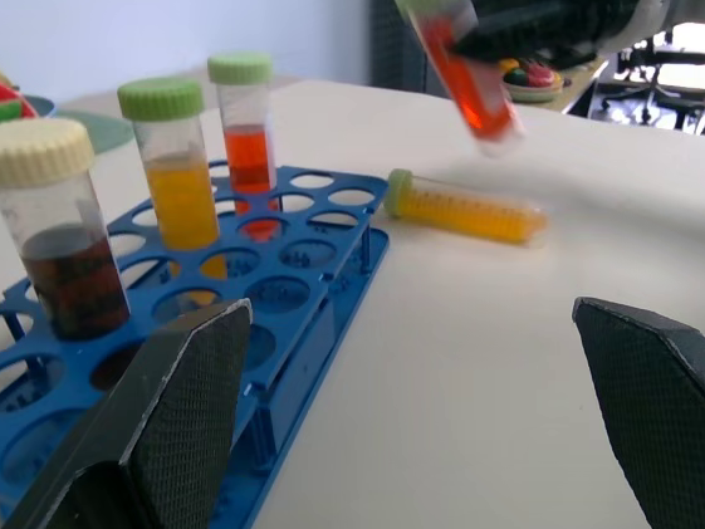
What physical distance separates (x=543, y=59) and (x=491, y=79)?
0.032 metres

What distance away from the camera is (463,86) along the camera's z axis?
0.283 m

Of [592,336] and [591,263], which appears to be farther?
[591,263]

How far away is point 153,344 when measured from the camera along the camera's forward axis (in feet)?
0.238

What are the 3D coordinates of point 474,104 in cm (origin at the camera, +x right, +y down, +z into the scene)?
(7.2, -9.4, 29.0)

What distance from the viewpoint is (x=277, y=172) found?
0.329 m

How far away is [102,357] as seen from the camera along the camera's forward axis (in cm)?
17.9

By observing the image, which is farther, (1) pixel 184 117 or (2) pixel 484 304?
(2) pixel 484 304

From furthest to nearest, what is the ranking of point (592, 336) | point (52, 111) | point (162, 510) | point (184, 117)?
point (52, 111)
point (184, 117)
point (592, 336)
point (162, 510)

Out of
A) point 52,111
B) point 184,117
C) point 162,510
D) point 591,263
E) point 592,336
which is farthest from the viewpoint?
point 52,111

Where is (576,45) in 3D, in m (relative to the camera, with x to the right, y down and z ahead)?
(0.124, -0.121, 0.270)

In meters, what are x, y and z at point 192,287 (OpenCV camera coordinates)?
(-0.069, 0.010, 0.216)

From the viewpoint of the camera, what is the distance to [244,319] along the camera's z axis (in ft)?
0.319

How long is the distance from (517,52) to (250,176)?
16.4cm

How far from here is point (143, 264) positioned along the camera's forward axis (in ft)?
0.810

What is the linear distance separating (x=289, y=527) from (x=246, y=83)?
0.212 meters

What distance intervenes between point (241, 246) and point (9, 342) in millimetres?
127

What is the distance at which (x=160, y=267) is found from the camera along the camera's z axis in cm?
24.4

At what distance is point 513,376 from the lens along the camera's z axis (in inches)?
8.94

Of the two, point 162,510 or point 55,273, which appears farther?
point 55,273

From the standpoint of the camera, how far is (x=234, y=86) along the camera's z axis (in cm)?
26.5

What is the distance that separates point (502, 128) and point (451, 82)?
4.4cm
